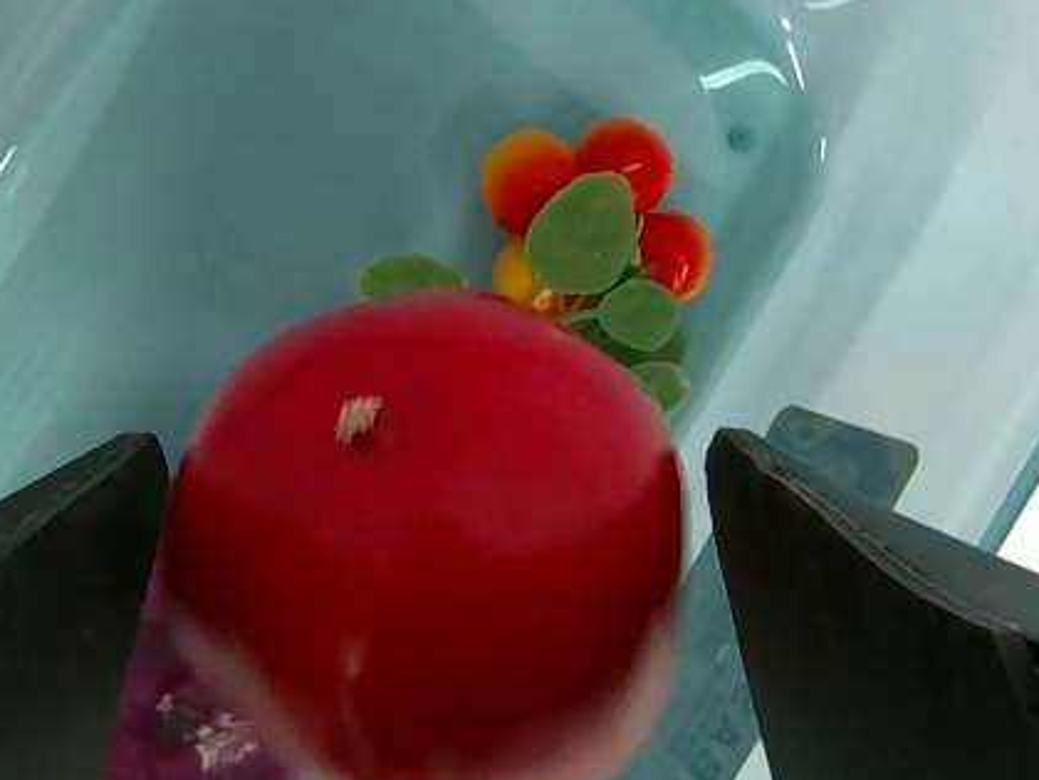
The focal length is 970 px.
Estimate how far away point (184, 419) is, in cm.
24.7
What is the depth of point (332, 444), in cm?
12.6
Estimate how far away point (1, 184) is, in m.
0.235
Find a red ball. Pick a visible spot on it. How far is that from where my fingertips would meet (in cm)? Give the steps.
Where the fingertips would meet: at (431, 458), depth ≈ 14.9 cm
Red ball: at (421, 553), depth ≈ 11.8 cm
Forward = object depth - fingertip depth = 11.8 - 14.9 = -3.1 cm
Right of the fingertips ≈ -0.1 cm
Down from the fingertips ≈ 0.8 cm
Total distance = √(forward² + right² + down²) = √((-3.1)² + (-0.1)² + 0.8²) = 3.2 cm
